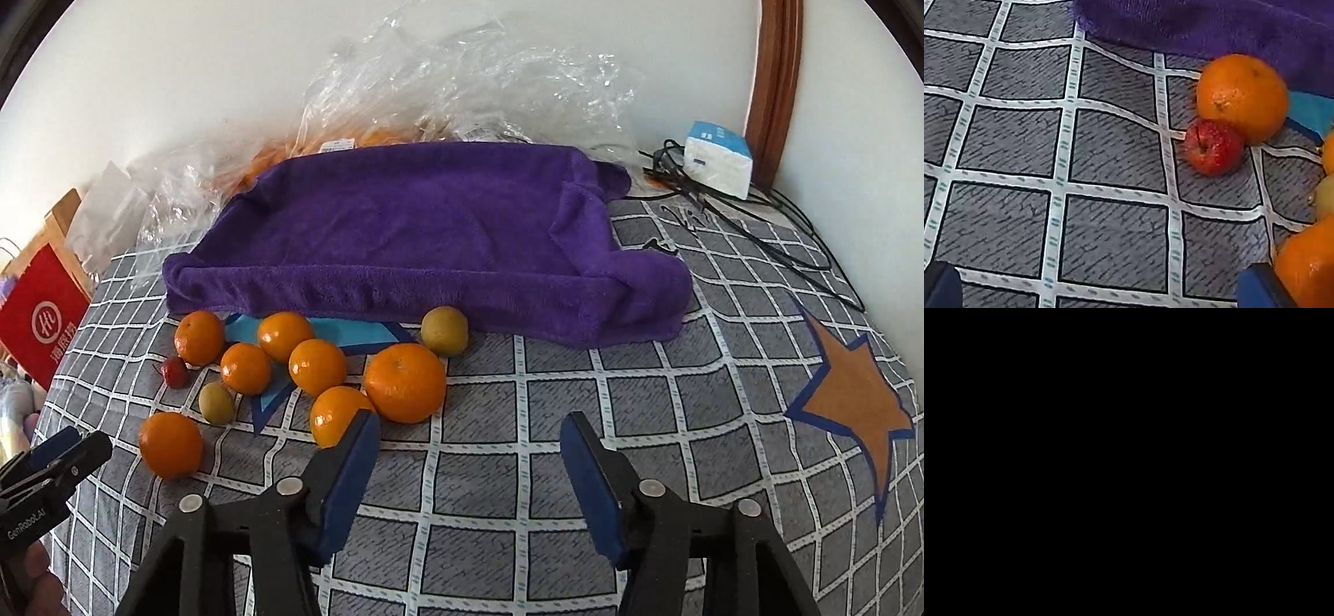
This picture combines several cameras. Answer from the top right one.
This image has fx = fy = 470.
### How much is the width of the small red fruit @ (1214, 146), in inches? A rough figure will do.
I'd say 1 inch.

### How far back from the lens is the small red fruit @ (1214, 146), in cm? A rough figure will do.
The small red fruit @ (1214, 146) sits about 18 centimetres away.

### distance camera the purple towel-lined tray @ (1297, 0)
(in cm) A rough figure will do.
Its depth is about 29 centimetres.

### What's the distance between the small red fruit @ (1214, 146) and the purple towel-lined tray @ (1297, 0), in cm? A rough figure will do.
About 18 centimetres.

